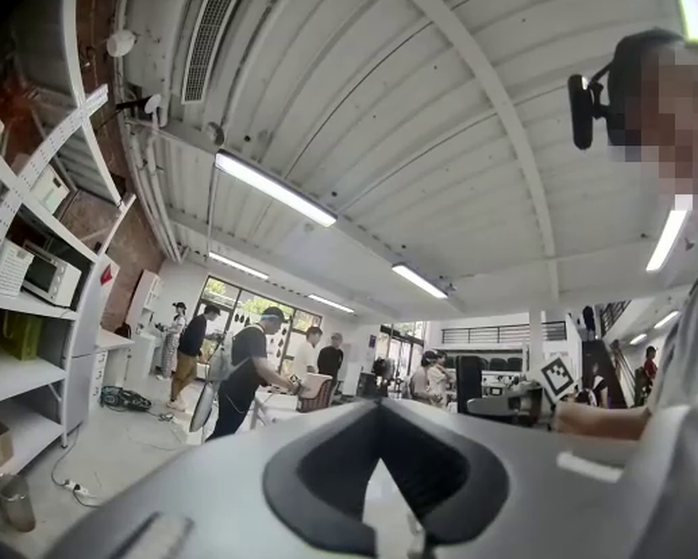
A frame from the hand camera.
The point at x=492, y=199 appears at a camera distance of 1.66 metres.
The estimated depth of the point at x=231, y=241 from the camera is 3.51 metres.
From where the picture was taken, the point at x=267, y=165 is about 1.98 metres away.
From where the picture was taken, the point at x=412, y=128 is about 1.36 metres away.
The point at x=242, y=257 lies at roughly 4.21 metres from the camera.
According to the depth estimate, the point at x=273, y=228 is 3.08 metres from the camera.
